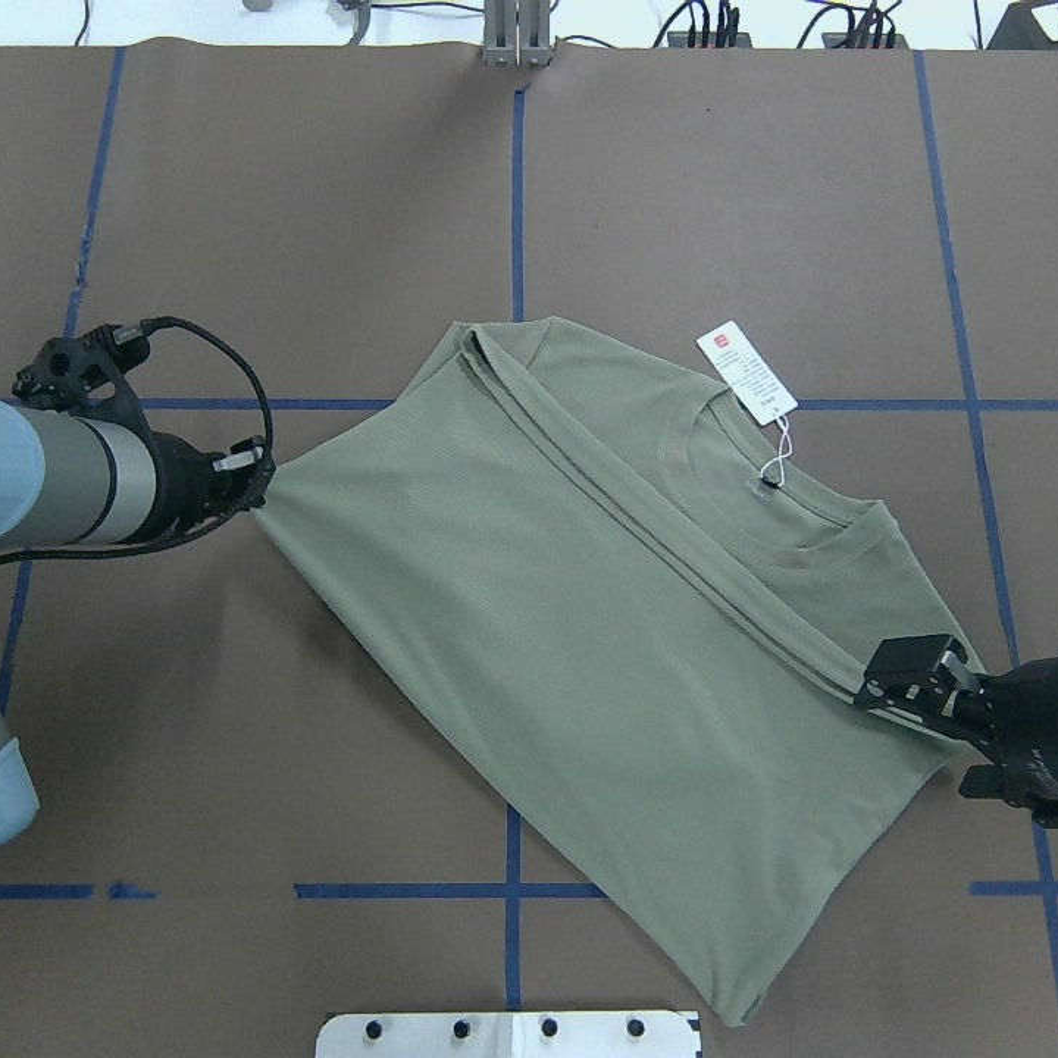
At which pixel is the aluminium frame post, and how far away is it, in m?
(516, 33), 0.991 m
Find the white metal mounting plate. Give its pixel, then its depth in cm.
(594, 1033), 70.8 cm
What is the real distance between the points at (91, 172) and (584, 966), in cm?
83.6
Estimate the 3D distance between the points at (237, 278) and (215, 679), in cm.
37.1
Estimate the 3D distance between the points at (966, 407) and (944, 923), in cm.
42.8
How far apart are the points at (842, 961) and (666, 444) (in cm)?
42.4
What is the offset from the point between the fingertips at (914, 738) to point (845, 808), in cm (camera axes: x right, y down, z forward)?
-1.8, 7.1, 9.2
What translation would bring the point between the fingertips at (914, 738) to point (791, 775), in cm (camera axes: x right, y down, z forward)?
-5.5, 4.9, 10.4
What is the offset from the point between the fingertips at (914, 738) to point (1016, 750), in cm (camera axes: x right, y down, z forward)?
0.4, -2.1, -13.3
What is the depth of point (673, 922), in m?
0.74
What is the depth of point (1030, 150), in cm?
99.6
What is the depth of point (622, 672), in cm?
80.9
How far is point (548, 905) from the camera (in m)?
0.76
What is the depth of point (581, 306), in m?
0.94
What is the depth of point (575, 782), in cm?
77.0
